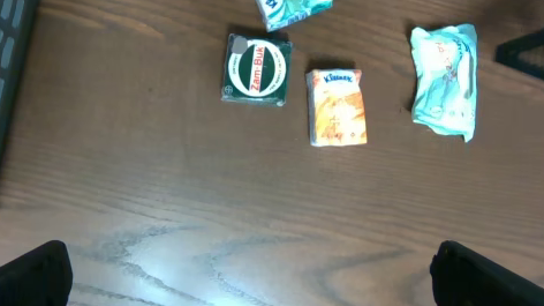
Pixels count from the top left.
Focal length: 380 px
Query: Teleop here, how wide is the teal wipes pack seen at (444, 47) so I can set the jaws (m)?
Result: 0.055 m.
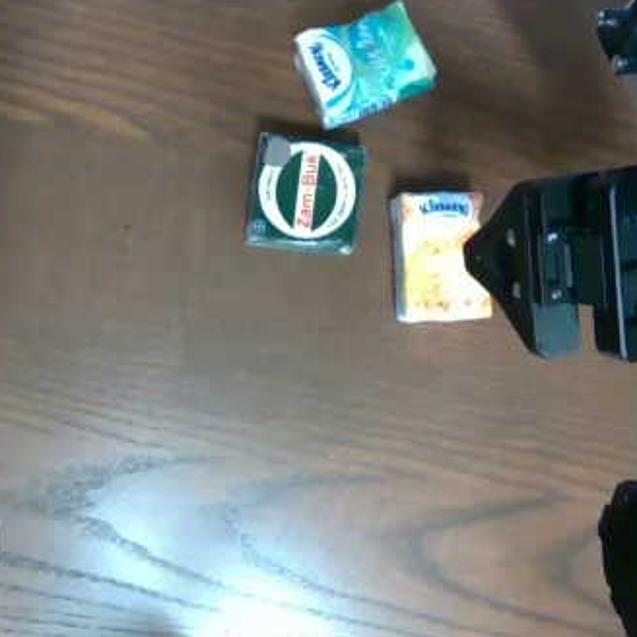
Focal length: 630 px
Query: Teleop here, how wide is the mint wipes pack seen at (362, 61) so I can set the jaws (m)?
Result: 0.069 m.
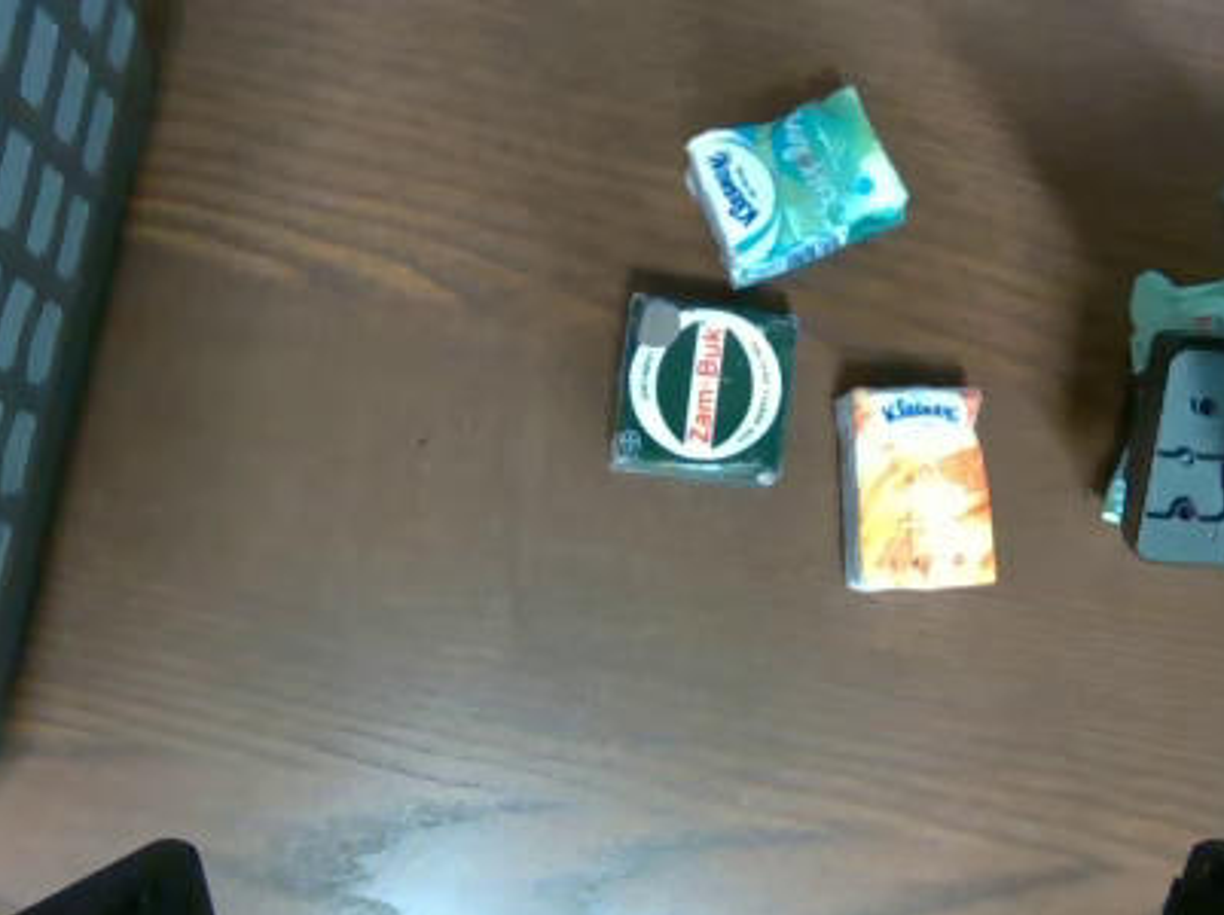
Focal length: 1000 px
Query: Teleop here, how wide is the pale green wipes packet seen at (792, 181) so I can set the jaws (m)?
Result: 0.069 m.
